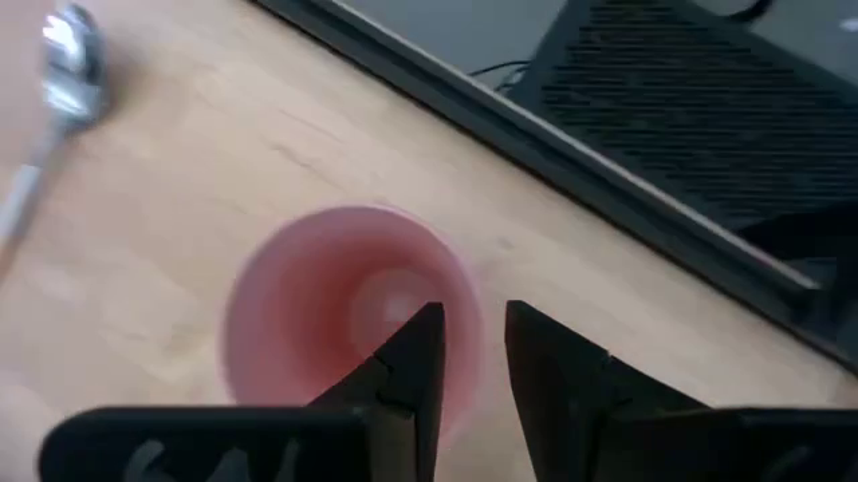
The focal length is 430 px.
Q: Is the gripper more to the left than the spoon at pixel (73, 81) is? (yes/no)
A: no
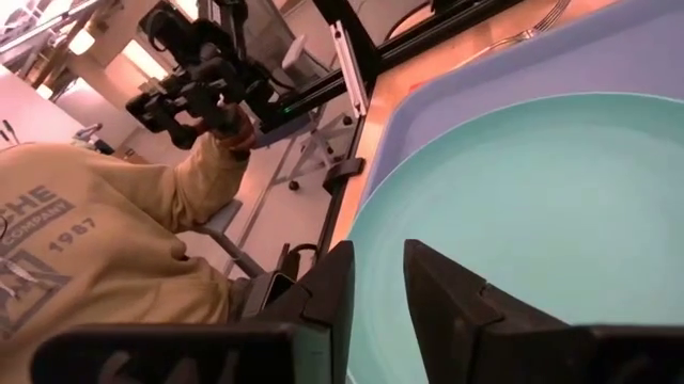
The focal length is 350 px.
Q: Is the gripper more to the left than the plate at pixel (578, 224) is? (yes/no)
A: yes
